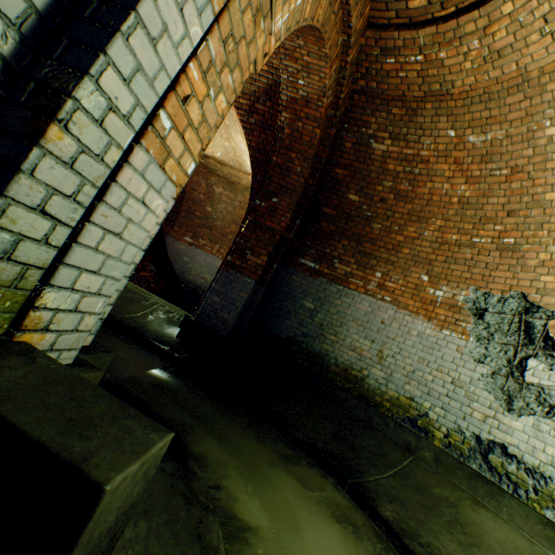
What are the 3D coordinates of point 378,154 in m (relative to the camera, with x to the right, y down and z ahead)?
(1.72, -2.09, 4.72)

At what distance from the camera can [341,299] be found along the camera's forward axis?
5184 mm

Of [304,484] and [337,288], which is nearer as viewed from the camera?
[304,484]

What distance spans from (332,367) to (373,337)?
87 centimetres

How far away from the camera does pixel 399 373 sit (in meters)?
4.37

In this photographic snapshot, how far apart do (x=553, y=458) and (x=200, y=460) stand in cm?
351

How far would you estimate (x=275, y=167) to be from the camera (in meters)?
4.93

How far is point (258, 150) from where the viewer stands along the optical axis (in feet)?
18.3

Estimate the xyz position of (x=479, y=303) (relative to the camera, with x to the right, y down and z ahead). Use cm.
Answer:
(294, 39, 405)

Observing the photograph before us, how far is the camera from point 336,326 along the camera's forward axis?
5.07 m

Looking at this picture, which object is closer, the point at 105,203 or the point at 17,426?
the point at 17,426

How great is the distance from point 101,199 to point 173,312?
180 inches

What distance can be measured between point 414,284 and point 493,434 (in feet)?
7.39

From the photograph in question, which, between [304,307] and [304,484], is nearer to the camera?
[304,484]

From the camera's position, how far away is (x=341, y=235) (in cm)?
541

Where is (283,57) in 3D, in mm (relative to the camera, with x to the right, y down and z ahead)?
(71, -2785, 3516)

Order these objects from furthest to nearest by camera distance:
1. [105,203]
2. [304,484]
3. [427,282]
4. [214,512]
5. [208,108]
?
[427,282] → [304,484] → [214,512] → [208,108] → [105,203]

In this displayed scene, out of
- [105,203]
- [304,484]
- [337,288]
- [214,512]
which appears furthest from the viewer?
[337,288]

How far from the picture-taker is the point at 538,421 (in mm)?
3053

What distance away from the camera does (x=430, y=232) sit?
4.65m

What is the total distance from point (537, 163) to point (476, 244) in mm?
1211

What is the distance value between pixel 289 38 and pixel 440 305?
13.7 feet

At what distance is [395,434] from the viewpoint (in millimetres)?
3967
